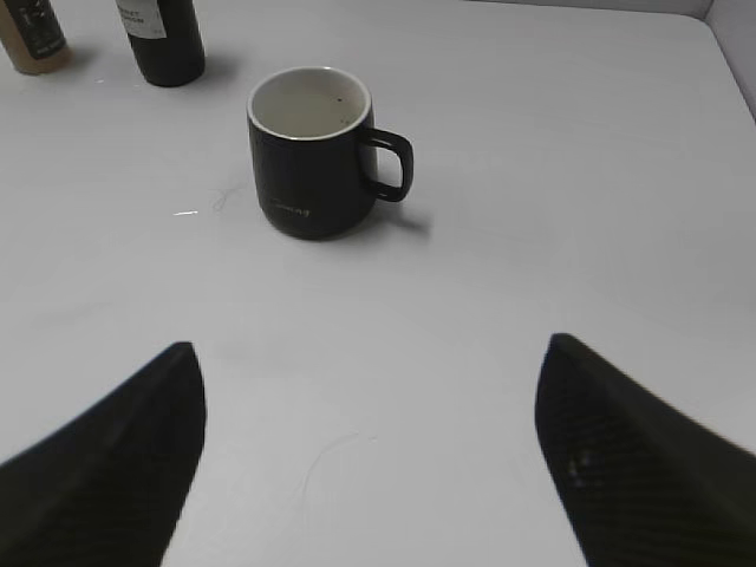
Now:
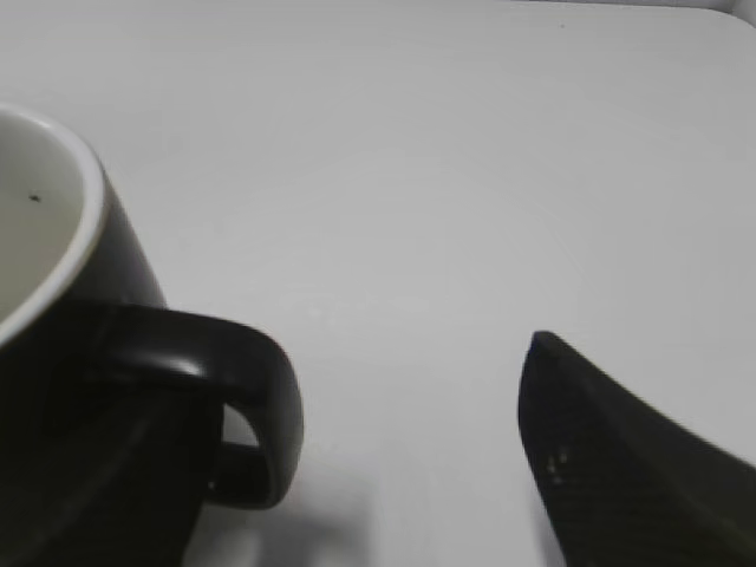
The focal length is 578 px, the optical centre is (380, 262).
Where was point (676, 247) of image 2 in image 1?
[592, 148]
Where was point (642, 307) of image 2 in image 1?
[563, 170]
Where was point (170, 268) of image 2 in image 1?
hidden
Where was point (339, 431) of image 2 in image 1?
[426, 198]
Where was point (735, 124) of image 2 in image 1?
[660, 91]
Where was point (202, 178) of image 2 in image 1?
[374, 103]
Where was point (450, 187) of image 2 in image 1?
[489, 114]
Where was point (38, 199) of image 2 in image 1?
[341, 100]
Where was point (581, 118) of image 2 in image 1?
[570, 83]
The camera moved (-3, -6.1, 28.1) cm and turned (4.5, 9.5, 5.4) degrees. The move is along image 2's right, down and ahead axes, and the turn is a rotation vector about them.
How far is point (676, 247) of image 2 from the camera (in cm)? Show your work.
Match in image 1: (592, 148)
Lens distortion: small
Corrected for the turn = (592, 148) rotated by (-4.5, -9.5, -5.4) degrees = (478, 185)
Parallax in x = 478 - 676 = -198 px
Pixels from centre = 478 - 380 = 98 px
Depth = (focal length * move right - pixels from centre * move ahead) / parallax = (578 * (-3) - 98 * 28.1) / (-198) = (-1734 - 2753.8) / (-198) = -4487.8 / (-198) = 22.7 cm
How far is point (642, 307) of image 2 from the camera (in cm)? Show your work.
Match in image 1: (563, 170)
Lens distortion: small
Corrected for the turn = (563, 170) rotated by (-4.5, -9.5, -5.4) degrees = (454, 207)
Parallax in x = 454 - 642 = -188 px
Pixels from centre = 454 - 380 = 74 px
Depth = (focal length * move right - pixels from centre * move ahead) / parallax = (578 * (-3) - 74 * 28.1) / (-188) = (-1734 - 2079.4) / (-188) = -3813.4 / (-188) = 20.3 cm
